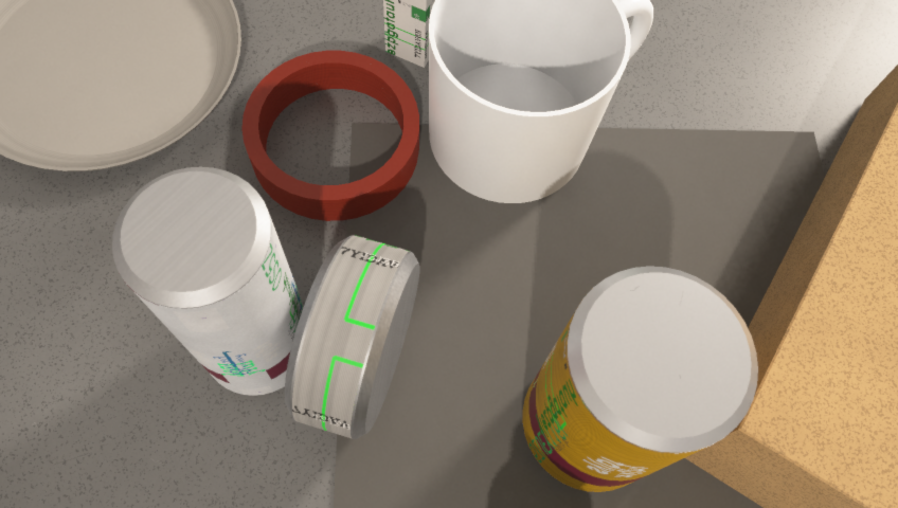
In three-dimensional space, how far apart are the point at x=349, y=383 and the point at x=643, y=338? approximately 11.3 centimetres
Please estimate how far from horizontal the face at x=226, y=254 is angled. approximately 0°
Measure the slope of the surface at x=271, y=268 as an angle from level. approximately 90°
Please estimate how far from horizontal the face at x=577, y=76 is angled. approximately 88°
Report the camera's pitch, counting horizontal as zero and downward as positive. approximately 66°
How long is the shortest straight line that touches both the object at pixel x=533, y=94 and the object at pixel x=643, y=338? approximately 8.6 centimetres
